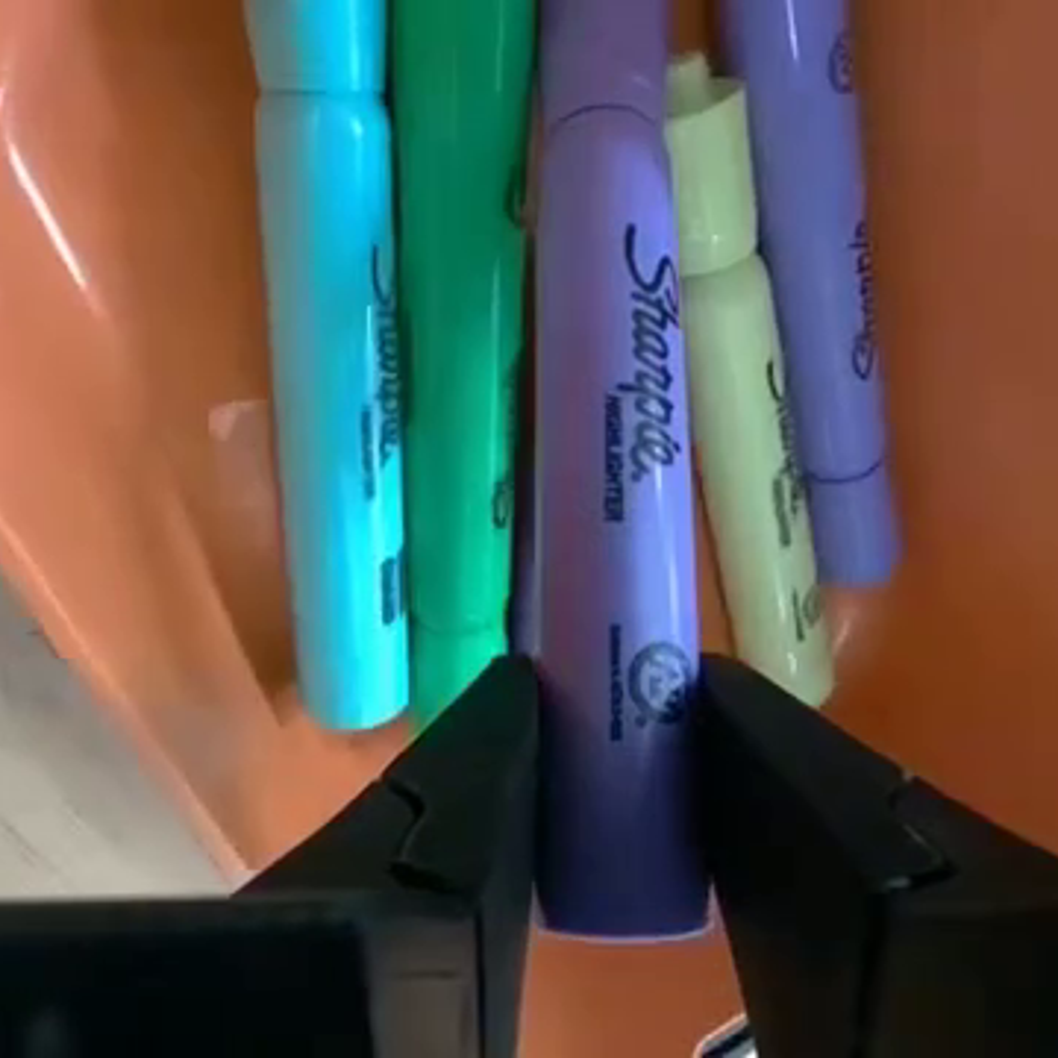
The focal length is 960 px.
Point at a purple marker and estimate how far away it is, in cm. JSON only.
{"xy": [601, 504], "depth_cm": 9.6}
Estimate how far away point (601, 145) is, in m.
0.10
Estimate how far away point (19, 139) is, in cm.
11.5
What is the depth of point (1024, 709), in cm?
17.5
